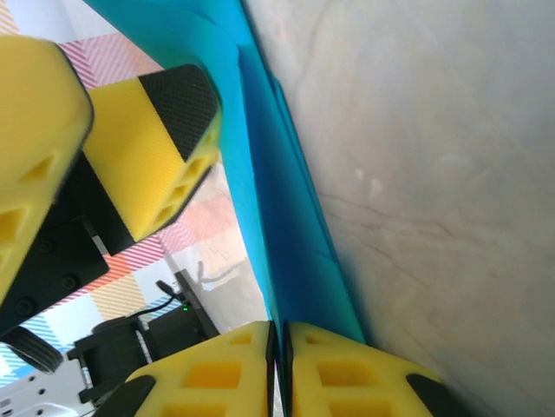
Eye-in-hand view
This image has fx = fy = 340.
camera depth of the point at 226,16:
72 mm
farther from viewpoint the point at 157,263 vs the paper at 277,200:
the point at 157,263
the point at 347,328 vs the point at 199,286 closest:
the point at 347,328
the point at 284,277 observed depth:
86 mm
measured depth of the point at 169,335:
417 mm
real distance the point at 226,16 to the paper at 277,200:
42 mm
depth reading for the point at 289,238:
83 mm
